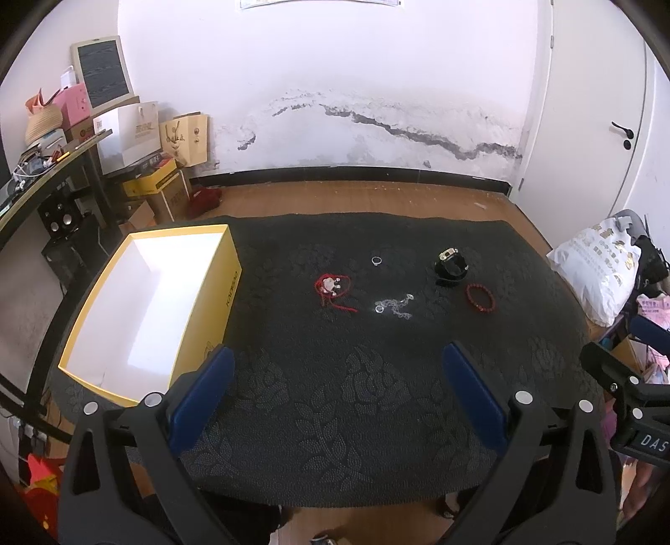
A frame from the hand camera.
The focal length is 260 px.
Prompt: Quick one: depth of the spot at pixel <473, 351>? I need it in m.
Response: 0.353 metres

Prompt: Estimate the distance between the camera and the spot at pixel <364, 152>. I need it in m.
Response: 1.555 metres

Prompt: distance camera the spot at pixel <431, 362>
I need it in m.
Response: 0.345 metres

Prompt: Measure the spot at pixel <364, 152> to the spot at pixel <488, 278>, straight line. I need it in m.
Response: 1.355 metres

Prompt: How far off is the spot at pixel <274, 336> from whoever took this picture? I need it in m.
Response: 0.375 metres

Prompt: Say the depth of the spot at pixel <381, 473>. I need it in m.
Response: 0.237 metres

